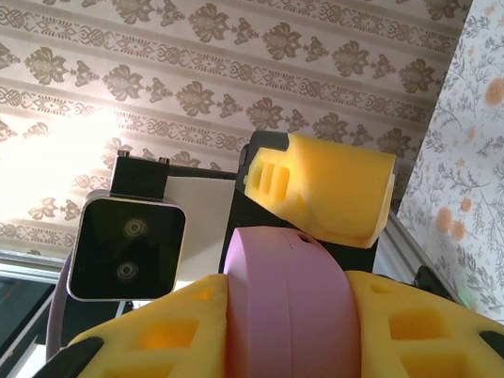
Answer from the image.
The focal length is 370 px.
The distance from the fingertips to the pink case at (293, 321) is 1.0 inches.
